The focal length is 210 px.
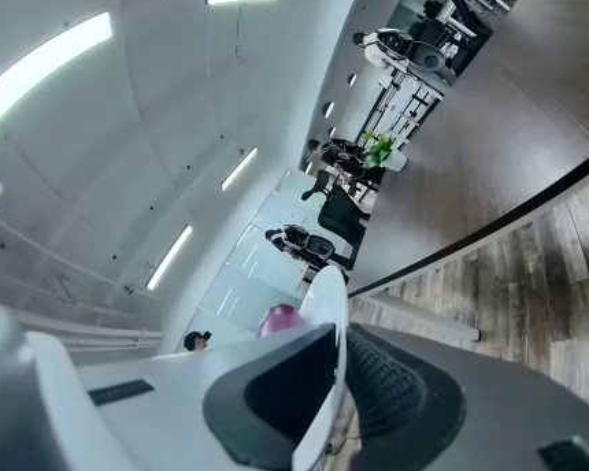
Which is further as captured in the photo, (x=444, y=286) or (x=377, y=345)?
(x=444, y=286)

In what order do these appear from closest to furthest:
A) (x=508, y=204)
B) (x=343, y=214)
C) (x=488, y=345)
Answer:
(x=508, y=204)
(x=488, y=345)
(x=343, y=214)

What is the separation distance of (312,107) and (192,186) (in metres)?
3.175

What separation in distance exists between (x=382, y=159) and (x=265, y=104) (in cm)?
494.4

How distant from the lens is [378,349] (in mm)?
77

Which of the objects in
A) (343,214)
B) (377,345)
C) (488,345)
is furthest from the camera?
(343,214)

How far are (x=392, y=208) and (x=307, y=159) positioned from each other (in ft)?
17.619

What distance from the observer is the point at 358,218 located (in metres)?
1.934

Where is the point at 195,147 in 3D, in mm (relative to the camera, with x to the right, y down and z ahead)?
(-2077, -1744, 4003)

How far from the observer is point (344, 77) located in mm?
4090

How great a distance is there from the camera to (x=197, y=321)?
4259 mm

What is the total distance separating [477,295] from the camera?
0.868 metres

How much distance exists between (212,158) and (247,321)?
3672 millimetres

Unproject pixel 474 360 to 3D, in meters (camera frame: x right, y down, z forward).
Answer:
(0.061, 0.047, 0.050)

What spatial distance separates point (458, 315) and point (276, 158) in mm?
5786

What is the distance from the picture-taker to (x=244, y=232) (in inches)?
197.67

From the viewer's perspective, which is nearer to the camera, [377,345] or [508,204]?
[377,345]

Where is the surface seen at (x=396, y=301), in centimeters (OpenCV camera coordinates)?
(42.0, 29.0, 78.3)

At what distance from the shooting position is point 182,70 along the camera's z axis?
2.634 m

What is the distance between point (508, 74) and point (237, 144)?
5.540 meters

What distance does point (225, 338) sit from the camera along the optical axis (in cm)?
418.6

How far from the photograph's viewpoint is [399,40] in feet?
5.318
